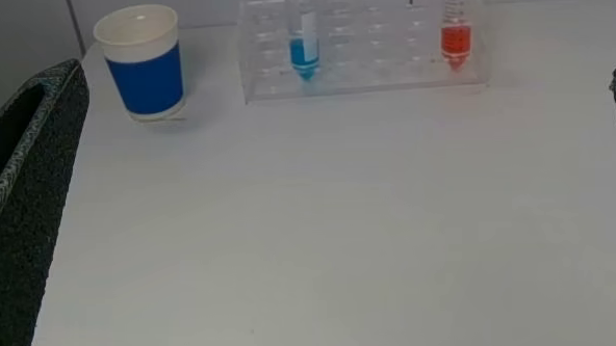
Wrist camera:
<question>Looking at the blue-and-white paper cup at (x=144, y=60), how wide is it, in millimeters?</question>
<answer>65</answer>
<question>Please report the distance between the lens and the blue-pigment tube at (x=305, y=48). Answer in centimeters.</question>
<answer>64.0</answer>
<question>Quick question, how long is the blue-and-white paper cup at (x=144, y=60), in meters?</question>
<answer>0.112</answer>
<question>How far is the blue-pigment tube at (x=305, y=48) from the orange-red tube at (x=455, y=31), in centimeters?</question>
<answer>14.8</answer>
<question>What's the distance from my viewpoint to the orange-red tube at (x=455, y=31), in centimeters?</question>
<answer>65.5</answer>
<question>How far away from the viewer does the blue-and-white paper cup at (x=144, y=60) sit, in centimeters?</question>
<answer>60.1</answer>
